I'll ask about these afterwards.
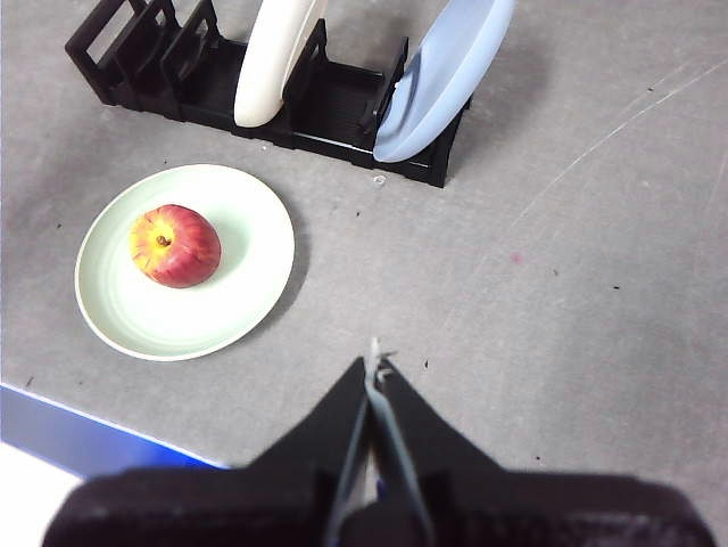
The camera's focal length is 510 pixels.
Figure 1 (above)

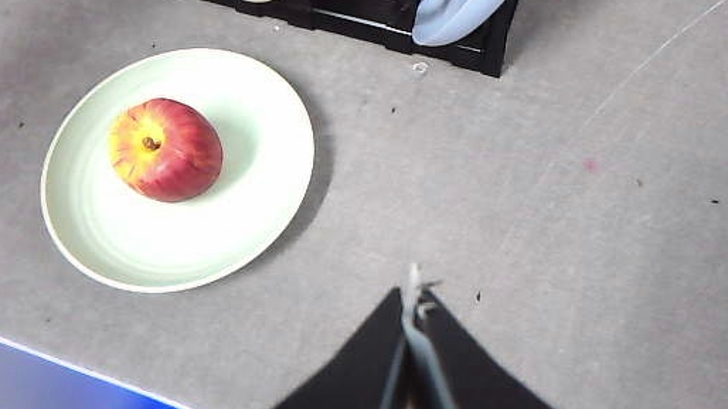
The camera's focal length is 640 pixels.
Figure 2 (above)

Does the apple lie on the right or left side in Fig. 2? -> left
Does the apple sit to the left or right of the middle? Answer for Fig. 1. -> left
